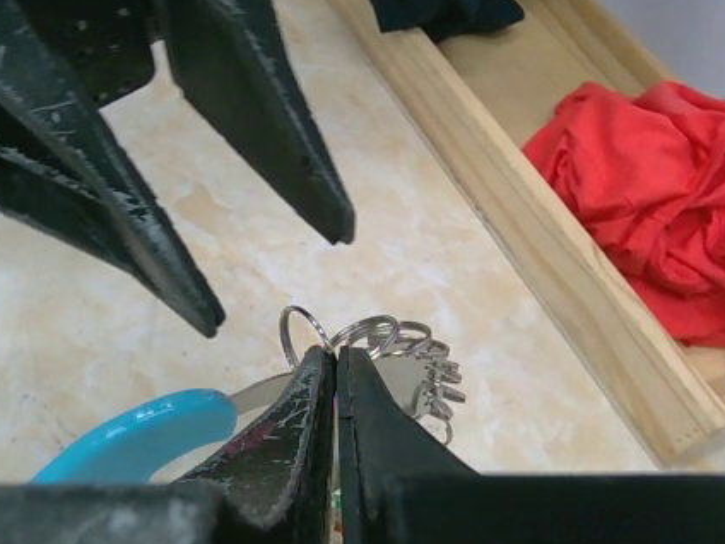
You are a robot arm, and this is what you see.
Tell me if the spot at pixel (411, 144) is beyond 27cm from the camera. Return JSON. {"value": true}
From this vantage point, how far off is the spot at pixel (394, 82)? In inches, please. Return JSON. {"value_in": 20.7}
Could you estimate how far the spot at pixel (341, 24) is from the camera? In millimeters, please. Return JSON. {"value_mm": 576}
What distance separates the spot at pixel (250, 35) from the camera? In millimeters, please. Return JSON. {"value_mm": 144}
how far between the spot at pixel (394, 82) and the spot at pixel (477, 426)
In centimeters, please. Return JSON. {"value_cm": 28.6}
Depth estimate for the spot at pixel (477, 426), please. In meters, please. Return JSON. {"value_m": 0.365}
